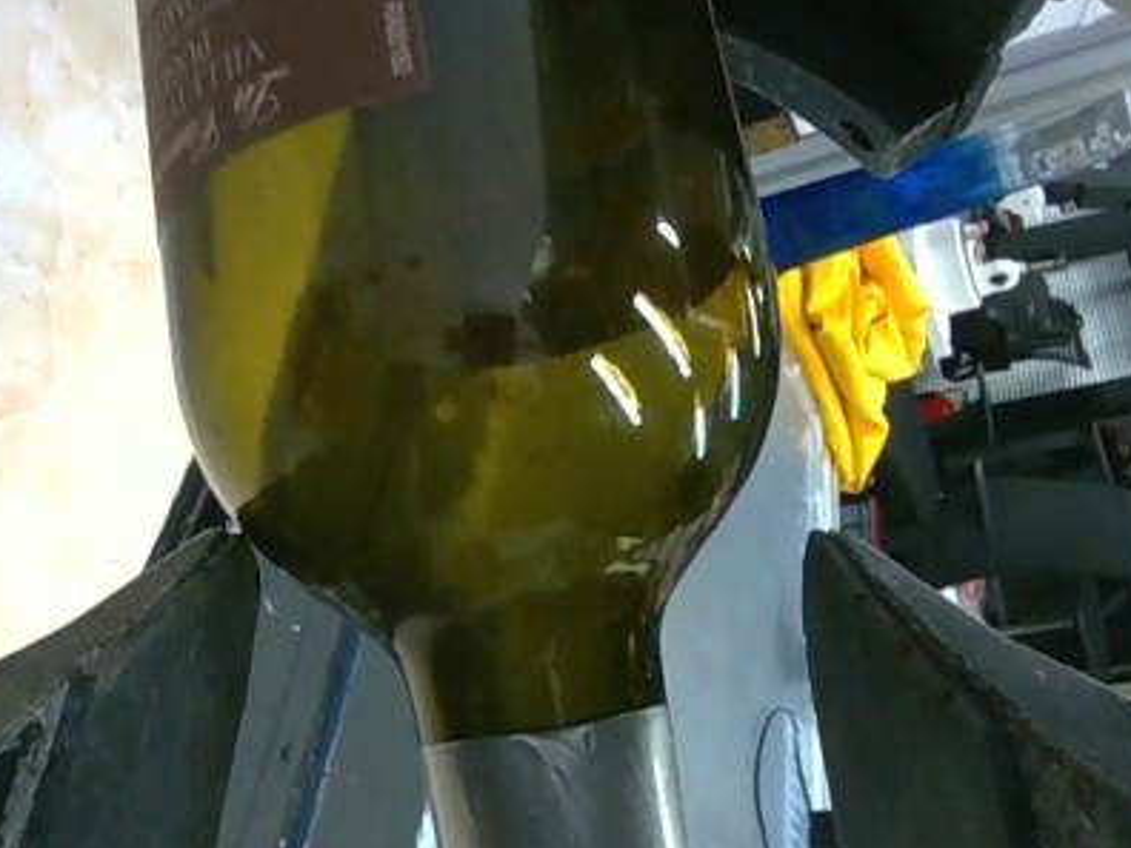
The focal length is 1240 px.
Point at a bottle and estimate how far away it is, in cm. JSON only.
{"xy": [466, 272], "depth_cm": 12.4}
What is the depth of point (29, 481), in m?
0.302
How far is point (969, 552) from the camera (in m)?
3.732
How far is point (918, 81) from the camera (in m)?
0.198
